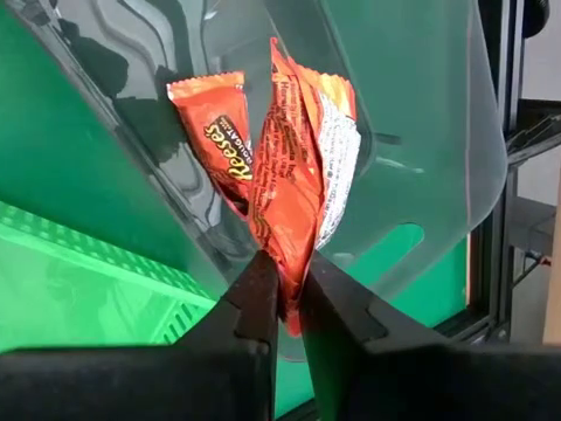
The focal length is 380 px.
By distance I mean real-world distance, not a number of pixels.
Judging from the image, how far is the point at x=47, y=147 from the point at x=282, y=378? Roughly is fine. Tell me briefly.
Looks like 22 cm.
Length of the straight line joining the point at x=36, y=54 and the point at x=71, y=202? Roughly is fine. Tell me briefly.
I'd say 7 cm.
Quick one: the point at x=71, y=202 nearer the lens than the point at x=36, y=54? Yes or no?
no
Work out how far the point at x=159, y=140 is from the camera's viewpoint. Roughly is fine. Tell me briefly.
Its depth is about 18 cm.
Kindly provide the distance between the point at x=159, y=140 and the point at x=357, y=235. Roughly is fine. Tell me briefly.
The distance is about 12 cm.
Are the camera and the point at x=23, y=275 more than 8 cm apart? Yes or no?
yes
